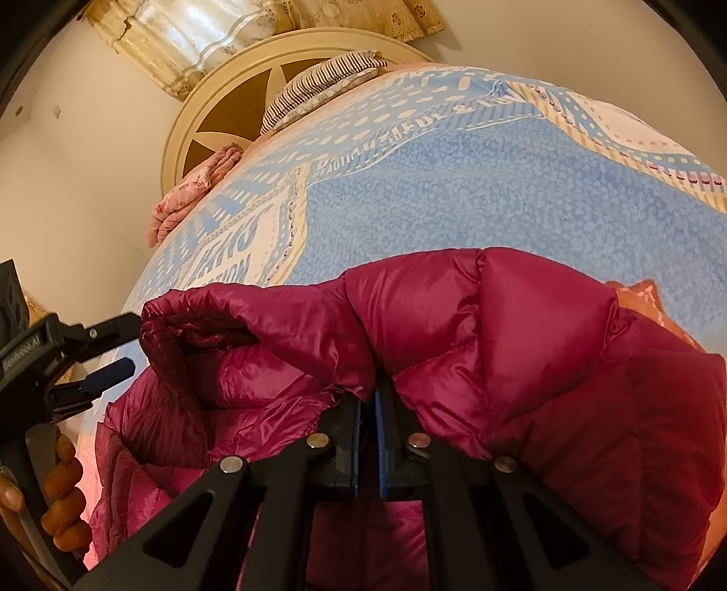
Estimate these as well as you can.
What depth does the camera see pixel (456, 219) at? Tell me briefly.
About 5.9 inches.
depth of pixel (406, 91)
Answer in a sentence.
It's 16.4 inches away.
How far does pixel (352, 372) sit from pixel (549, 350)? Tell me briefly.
Roughly 2.7 inches.
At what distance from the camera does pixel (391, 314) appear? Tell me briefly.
4.1 inches.
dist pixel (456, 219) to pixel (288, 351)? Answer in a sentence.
They're about 4.6 inches apart.
